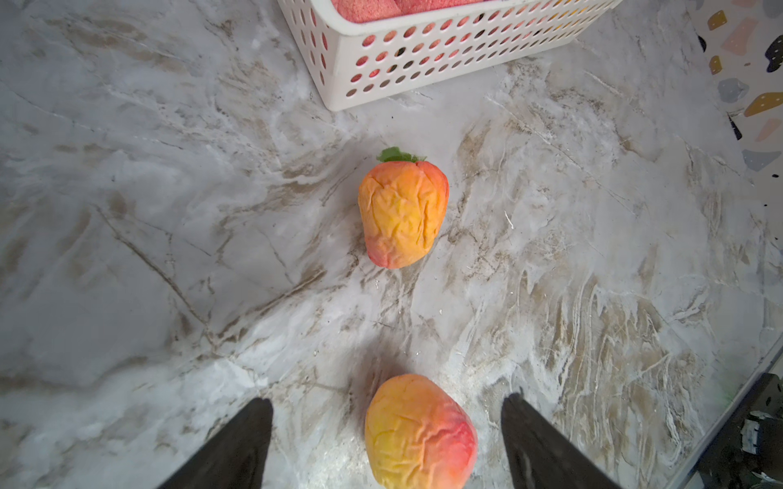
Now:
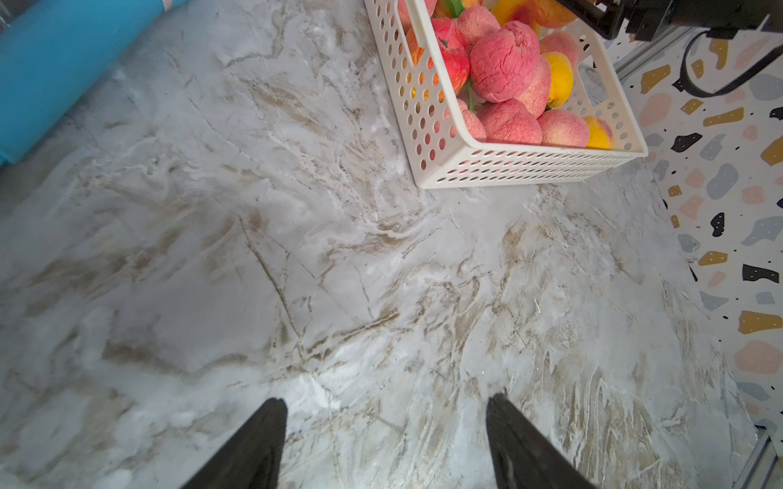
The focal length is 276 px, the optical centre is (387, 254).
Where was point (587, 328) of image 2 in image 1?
[578, 232]
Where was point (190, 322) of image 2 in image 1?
[69, 337]
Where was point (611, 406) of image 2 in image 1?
[608, 312]
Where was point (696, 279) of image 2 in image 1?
[740, 135]
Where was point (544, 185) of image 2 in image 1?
[516, 62]
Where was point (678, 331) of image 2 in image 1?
[706, 208]
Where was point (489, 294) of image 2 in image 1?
[443, 222]
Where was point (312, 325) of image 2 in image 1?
[218, 307]
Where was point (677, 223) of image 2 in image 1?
[718, 66]
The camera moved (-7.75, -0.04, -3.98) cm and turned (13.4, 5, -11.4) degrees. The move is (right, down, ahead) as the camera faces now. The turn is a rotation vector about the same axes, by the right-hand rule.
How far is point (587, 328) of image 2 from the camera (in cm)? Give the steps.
In image 1: (578, 232)
Lens distortion: small
Corrected for the turn = (578, 232) rotated by (-13.4, -5, 11.4) degrees = (543, 331)
Parallax in x = 543 - 587 = -44 px
Pixels from centre = 543 - 387 = 156 px
Depth = (focal length · move right - pixels from centre · move ahead) / parallax = (276 · (-7.75) - 156 · (-3.98)) / (-44) = (-2139 - (-620.88)) / (-44) = -1518.12 / (-44) = 34.5 cm
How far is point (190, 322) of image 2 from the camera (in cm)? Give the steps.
In image 1: (69, 337)
Lens distortion: small
Corrected for the turn = (69, 337) rotated by (-13.4, -5, 11.4) degrees = (-44, 345)
Parallax in x = -44 - 190 = -234 px
Pixels from centre = -44 - 387 = -431 px
Depth = (focal length · move right - pixels from centre · move ahead) / parallax = (276 · (-7.75) - (-431) · (-3.98)) / (-234) = (-2139 - 1715.38) / (-234) = -3854.38 / (-234) = 16.5 cm
